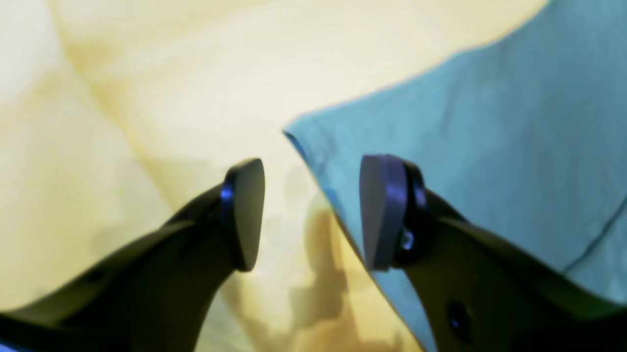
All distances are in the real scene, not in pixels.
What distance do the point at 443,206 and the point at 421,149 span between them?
126 mm

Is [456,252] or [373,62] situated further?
[373,62]

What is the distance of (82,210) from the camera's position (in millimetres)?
153

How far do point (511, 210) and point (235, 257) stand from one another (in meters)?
0.209

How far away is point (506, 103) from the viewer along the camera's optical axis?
22.0 cm

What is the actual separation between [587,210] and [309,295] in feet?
0.780

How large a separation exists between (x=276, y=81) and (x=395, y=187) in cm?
13.9

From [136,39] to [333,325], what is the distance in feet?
0.745

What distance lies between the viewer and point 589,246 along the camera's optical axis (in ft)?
0.695

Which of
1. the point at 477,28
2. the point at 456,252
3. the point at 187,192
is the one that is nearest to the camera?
the point at 456,252

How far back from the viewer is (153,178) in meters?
0.163

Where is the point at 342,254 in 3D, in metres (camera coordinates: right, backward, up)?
(0.015, -0.177, -0.050)

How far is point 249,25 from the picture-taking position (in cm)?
18.9

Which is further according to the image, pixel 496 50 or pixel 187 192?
pixel 496 50

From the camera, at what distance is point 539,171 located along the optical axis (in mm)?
213

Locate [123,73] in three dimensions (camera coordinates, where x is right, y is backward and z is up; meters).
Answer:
(-0.124, -0.167, 0.067)

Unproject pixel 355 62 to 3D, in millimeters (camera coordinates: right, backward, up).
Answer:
(27, -200, 88)

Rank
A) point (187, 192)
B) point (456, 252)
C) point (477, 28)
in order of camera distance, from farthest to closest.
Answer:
point (477, 28) → point (187, 192) → point (456, 252)

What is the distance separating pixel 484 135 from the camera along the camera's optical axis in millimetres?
210

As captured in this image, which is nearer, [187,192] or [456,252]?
[456,252]

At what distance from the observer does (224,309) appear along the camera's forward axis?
0.530 feet

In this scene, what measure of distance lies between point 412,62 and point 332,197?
0.413 feet

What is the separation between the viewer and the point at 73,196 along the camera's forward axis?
153 mm
